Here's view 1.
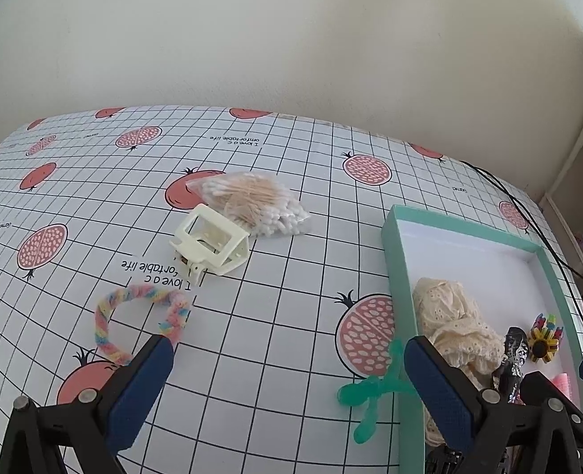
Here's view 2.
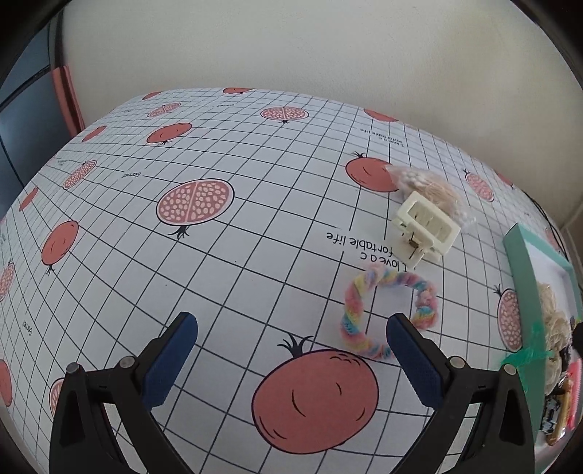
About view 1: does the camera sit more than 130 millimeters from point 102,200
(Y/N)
Y
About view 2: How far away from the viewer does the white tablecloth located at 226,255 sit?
151 millimeters
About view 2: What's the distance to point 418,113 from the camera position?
336 millimeters
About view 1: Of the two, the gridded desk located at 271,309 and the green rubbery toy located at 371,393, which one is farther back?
the gridded desk
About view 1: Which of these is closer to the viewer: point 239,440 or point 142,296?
point 239,440
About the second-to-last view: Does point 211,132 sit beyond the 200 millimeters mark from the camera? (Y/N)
Y
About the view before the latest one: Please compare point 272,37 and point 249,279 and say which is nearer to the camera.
point 249,279
